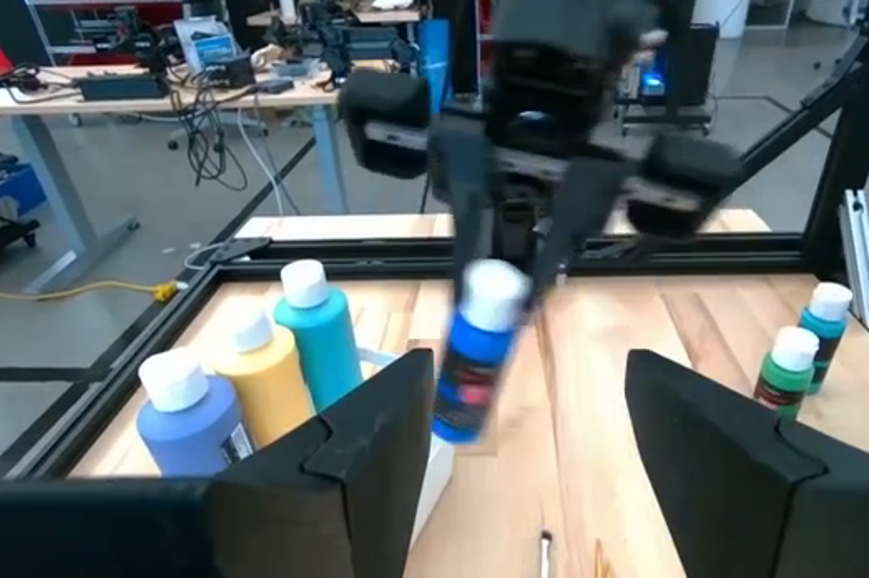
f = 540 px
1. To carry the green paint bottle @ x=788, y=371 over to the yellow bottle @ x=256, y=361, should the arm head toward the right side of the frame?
no
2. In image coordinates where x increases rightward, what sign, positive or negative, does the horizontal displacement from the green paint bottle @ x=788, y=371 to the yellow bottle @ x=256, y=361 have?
negative
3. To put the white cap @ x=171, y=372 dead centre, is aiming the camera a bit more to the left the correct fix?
yes
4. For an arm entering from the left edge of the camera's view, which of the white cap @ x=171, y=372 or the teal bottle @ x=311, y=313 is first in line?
the white cap
